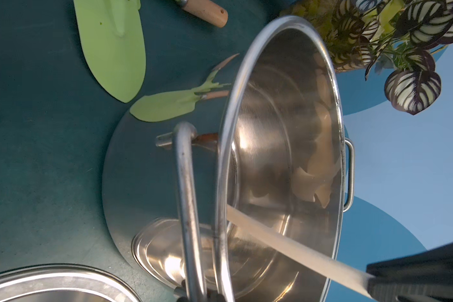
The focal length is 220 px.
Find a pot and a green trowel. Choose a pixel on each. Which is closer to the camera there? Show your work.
Pot: at (268, 162), depth: about 30.1 cm
Green trowel: at (107, 14), depth: about 21.6 cm
Depths: 21.6 < 30.1
Closer to the camera: green trowel
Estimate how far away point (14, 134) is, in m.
0.177
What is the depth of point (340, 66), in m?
0.401
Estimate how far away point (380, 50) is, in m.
0.340
